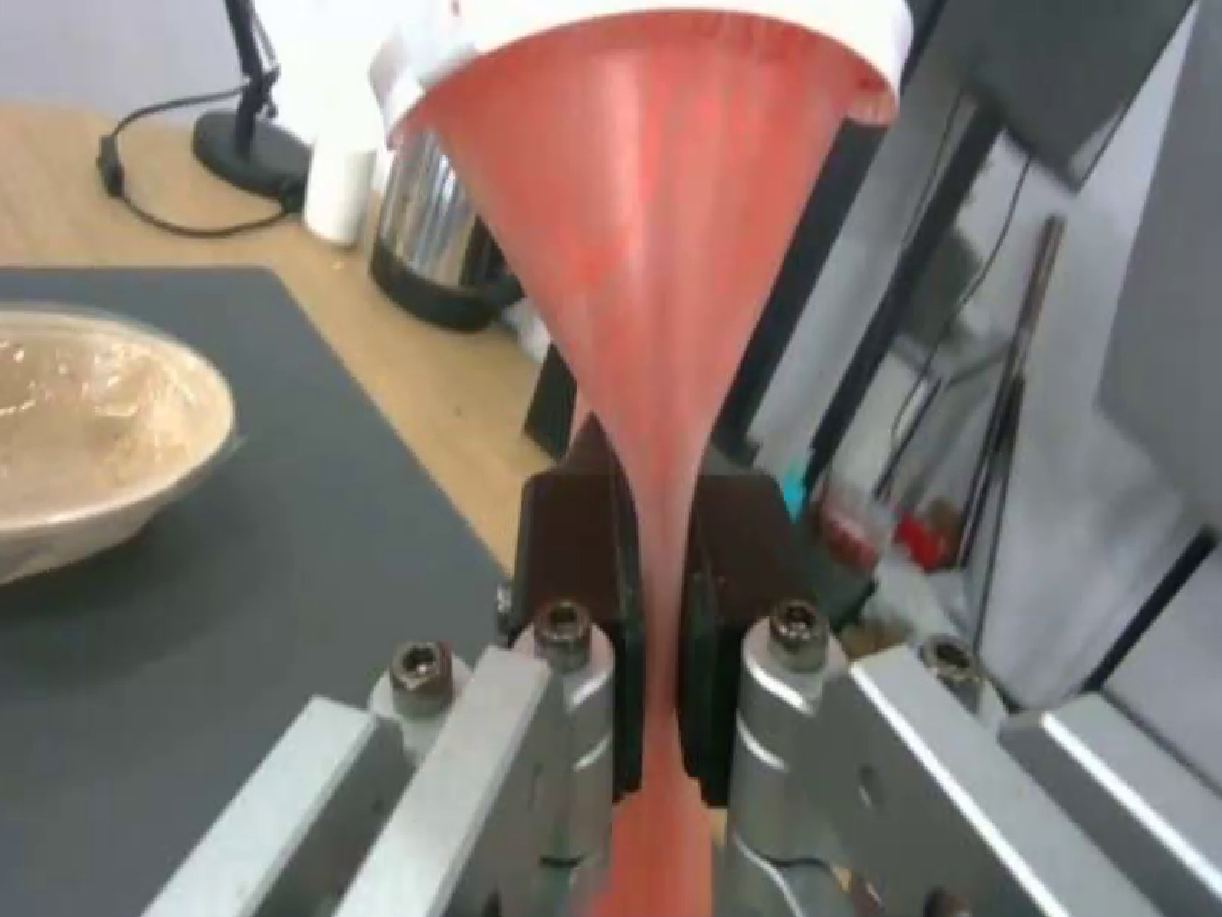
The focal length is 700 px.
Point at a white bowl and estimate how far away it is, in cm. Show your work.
Pixel: (42, 425)
Opposite edges: (60, 308), (60, 565)
Size in pixels = 565 - 308 = 257 px
True size: about 14.4 cm
Depth = focal length * true size / size in pixels = 700 * 14.4 / 257 = 39.2 cm
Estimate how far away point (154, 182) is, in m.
0.74
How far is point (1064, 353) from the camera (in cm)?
235.3
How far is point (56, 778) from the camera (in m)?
0.34
